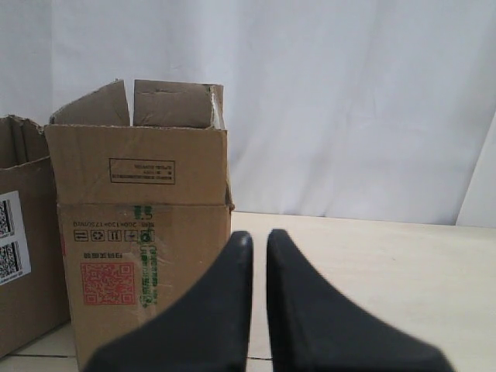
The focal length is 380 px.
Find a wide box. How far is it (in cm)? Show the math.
Location: (145, 205)
Endpoints: (61, 230), (232, 205)
Apparent size = √((232 - 61)² + (230 - 205)²) = 173 px
True size ≈ 15.7 cm
Depth = focal length × true size / apparent size = 380 × 15.7 / 173 = 34.5 cm
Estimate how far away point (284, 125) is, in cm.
65.1
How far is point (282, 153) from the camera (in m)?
0.667
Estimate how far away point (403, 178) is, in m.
0.670
